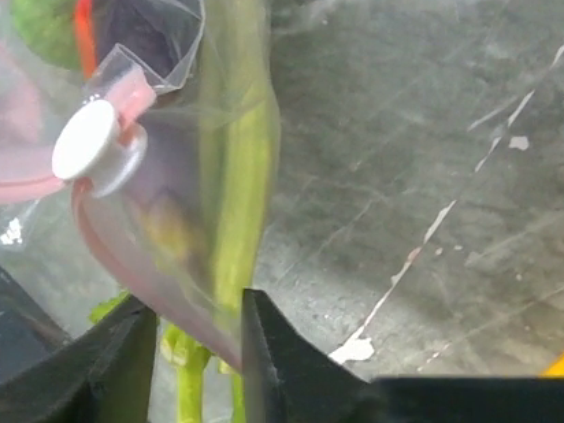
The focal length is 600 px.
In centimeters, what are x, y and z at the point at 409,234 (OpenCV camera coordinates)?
(6.2, 1.2, 29.9)

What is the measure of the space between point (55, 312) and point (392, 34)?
0.282 meters

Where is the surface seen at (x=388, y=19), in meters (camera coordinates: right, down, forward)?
(0.051, -0.094, 0.302)

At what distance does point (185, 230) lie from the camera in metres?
0.199

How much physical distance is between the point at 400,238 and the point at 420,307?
0.035m

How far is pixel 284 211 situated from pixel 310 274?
3.7 centimetres

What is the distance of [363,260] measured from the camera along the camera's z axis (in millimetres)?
309

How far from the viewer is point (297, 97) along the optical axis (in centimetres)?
32.2

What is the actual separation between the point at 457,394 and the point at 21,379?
0.070 meters

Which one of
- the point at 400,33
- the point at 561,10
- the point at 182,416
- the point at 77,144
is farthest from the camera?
the point at 400,33

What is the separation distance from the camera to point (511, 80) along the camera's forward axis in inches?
10.99

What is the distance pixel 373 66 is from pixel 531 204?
0.328 feet

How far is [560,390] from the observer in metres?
0.036

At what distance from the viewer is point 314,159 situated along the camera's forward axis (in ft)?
1.046

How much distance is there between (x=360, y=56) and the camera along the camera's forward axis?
0.308 metres

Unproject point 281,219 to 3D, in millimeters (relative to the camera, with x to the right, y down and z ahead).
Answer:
(-1, 5, 327)

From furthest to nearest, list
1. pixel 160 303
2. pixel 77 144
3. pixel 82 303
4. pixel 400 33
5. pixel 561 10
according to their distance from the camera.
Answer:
pixel 82 303 → pixel 400 33 → pixel 561 10 → pixel 160 303 → pixel 77 144

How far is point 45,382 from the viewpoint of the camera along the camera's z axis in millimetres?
82

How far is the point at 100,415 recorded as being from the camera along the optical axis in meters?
0.078

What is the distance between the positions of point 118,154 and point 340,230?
8.45 inches

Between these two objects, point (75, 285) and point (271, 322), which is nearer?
point (271, 322)

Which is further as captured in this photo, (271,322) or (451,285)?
(451,285)

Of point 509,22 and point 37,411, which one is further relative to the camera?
point 509,22
